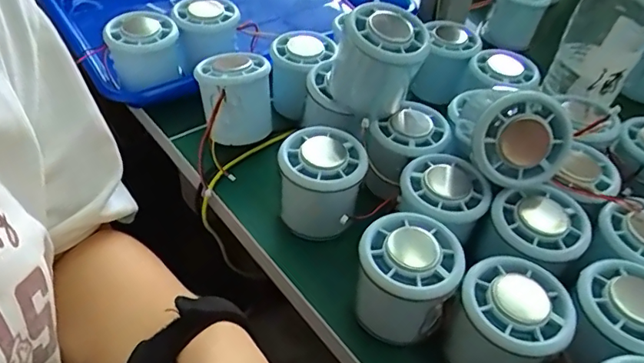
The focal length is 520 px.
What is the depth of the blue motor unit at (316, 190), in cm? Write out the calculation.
Edges: (321, 125), (321, 241)
Actual size: about 7.6 cm
Size in the image = 241 - 125 = 116 px
Depth = focal length * actual size / size in the image = 520 * 7.6 / 116 = 34.1 cm
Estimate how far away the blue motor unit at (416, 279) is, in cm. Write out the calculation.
Edges: (407, 212), (407, 344)
Actual size: about 7.6 cm
Size in the image = 344 - 212 = 132 px
Depth = focal length * actual size / size in the image = 520 * 7.6 / 132 = 29.9 cm
